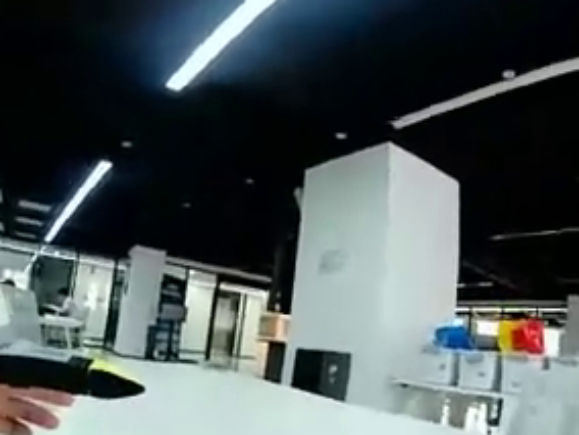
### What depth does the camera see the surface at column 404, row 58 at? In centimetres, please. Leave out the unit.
268

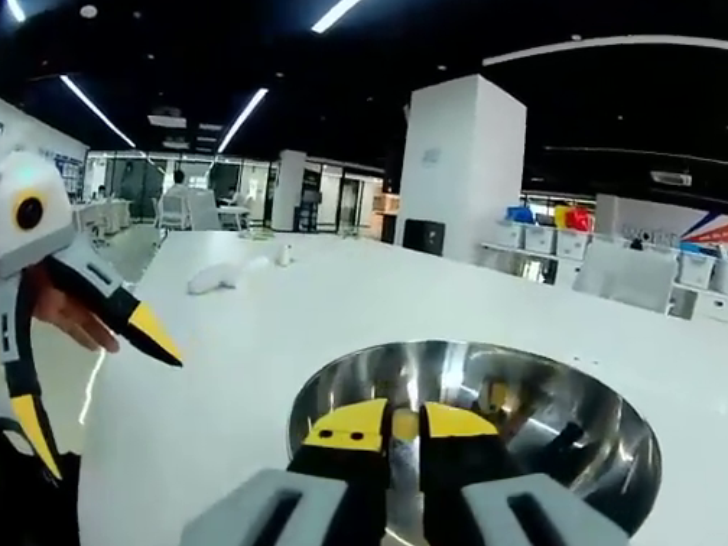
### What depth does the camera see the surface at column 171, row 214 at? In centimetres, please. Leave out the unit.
436

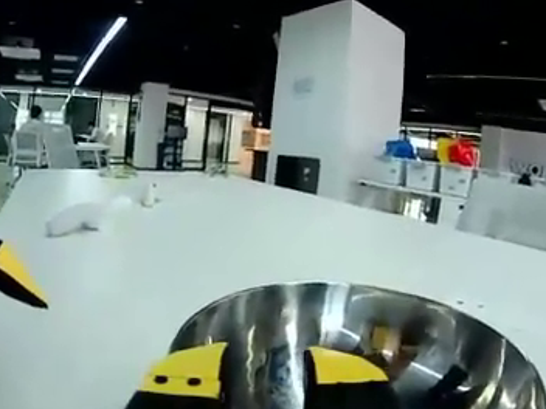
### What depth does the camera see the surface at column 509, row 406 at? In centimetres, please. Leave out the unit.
11

